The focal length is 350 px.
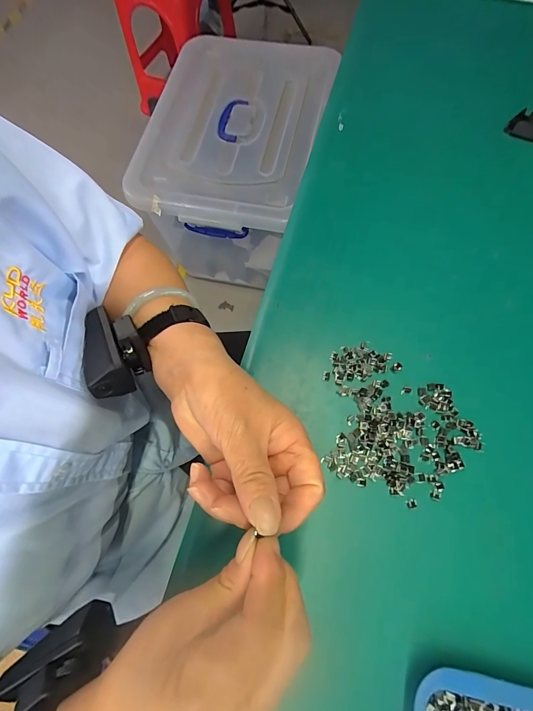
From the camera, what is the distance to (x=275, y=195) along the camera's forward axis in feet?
2.686

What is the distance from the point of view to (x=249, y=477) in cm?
19.0

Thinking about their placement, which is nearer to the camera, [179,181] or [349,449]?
[349,449]

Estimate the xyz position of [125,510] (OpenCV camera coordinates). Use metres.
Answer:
(-0.147, 0.162, 0.361)

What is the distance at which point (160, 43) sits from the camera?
4.802 feet

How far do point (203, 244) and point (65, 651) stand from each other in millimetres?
994

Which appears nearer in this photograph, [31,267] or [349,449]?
[31,267]

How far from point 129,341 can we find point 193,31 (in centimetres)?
141.5

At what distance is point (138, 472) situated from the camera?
0.368m

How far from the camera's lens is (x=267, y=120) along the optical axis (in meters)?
0.945

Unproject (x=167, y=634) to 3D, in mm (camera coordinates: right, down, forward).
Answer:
(-48, 135, 167)

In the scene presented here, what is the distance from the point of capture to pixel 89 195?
0.272 meters

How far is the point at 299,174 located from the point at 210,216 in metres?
0.229

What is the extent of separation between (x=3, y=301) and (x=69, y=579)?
0.670ft

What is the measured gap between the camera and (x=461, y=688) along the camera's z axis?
0.728 feet

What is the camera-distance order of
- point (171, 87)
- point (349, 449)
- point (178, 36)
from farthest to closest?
point (178, 36) → point (171, 87) → point (349, 449)

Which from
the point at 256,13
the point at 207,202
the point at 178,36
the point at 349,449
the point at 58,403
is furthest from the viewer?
the point at 256,13

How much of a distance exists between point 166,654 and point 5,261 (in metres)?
0.229

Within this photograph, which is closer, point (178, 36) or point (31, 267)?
point (31, 267)

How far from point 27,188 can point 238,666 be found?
27.8cm

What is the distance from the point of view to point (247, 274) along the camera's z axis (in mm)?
1139

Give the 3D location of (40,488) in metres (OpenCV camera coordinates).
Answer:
(-0.139, 0.082, 0.213)

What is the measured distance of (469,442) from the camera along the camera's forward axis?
0.288 metres
